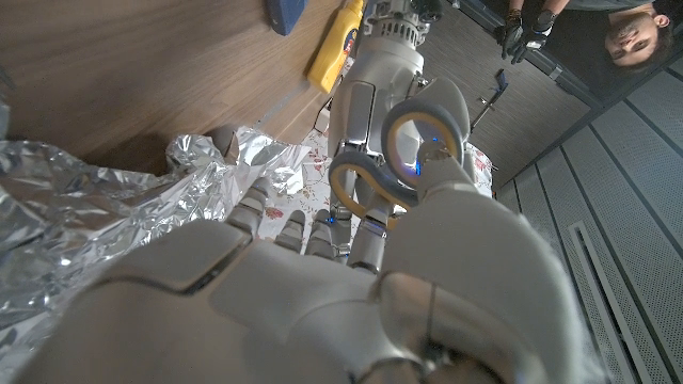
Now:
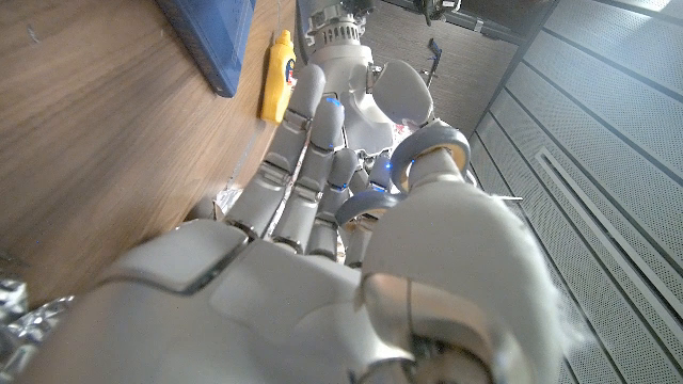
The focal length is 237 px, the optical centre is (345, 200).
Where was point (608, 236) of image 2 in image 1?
[620, 337]
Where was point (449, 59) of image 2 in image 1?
[513, 96]
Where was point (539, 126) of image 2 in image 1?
[584, 198]
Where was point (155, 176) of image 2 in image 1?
[183, 76]
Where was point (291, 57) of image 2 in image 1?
[356, 27]
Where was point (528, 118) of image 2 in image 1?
[575, 186]
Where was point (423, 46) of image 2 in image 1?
[490, 74]
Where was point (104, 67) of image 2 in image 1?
out of view
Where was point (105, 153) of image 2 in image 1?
[137, 22]
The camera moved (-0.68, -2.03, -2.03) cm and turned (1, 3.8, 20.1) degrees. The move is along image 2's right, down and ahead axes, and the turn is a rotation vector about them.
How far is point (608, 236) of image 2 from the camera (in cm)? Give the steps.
In image 1: (620, 337)
Lens distortion: small, but non-square pixels can throw off triangulation
Depth ~ 112.9 cm
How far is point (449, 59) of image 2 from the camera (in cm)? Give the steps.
In image 1: (513, 96)
Lens distortion: small, but non-square pixels can throw off triangulation
Depth ~ 189.4 cm
